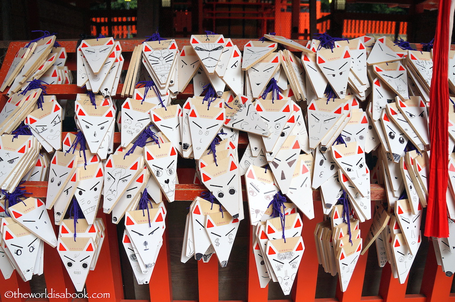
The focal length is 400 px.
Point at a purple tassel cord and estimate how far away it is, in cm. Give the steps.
Position in the image: (345, 212)
Endpoints: (342, 190), (351, 244)
Span in pixels = √((351 - 342)² + (244 - 190)²) = 55 px
Real span ≈ 13.5 cm
Distance from the camera = focal length · real span / span in pixels = 400 · 13.5 / 55 = 98.2 cm
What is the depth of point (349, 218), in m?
0.975
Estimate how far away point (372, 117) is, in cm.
94.8
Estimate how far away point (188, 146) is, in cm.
92.5
